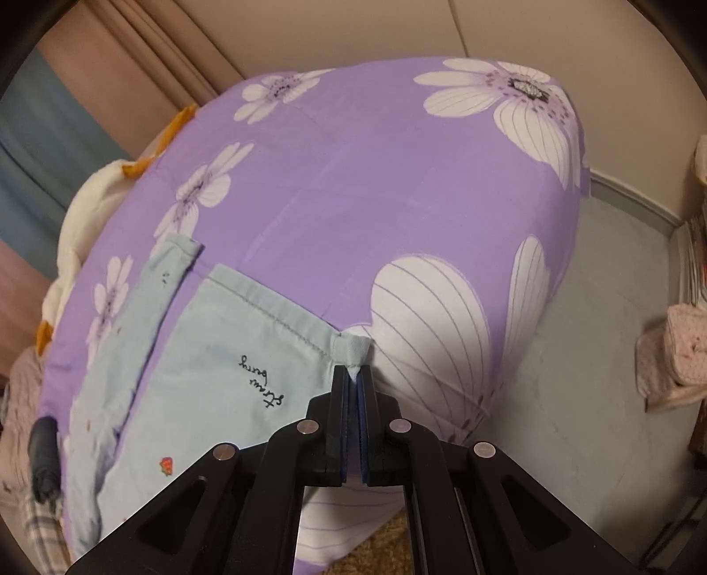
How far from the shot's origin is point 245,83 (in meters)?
0.499

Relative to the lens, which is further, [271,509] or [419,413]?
[419,413]

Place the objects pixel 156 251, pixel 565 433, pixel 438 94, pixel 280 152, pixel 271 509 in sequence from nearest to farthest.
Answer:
pixel 271 509
pixel 438 94
pixel 280 152
pixel 156 251
pixel 565 433

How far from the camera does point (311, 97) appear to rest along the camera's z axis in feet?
1.116

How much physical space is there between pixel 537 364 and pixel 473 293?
0.508m

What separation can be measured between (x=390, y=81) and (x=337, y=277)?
0.288 m

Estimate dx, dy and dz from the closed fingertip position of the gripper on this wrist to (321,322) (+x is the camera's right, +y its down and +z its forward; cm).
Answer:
(-1.7, -2.7, 0.6)

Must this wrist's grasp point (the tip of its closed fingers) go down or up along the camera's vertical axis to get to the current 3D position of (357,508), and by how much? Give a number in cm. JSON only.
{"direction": "down", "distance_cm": 6.0}

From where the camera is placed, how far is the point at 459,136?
6.39 inches

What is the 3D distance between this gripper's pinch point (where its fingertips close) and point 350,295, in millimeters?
43

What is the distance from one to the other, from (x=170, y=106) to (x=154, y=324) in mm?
1398

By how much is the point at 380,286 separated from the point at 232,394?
104 mm

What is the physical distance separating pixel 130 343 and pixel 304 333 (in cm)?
27.2

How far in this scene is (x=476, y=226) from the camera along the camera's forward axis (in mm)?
133

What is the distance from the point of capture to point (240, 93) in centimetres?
48.4

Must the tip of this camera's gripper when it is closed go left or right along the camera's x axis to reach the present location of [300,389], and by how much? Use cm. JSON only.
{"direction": "left", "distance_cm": 2.6}

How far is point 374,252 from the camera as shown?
0.147 meters

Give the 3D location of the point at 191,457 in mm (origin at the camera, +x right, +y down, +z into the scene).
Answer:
(-106, 100, 135)

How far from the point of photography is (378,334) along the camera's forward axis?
12.7 cm

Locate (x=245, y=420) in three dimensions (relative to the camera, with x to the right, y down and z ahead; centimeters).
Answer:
(-5.9, 6.4, 13.1)

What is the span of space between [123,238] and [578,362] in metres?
1.042

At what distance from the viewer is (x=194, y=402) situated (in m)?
0.152

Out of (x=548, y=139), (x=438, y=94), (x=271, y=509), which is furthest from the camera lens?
(x=438, y=94)

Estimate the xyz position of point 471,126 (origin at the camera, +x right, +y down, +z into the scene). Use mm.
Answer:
(91, -136, 162)

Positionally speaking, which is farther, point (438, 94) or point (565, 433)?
point (565, 433)

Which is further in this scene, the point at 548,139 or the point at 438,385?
the point at 548,139

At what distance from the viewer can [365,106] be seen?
24.0cm
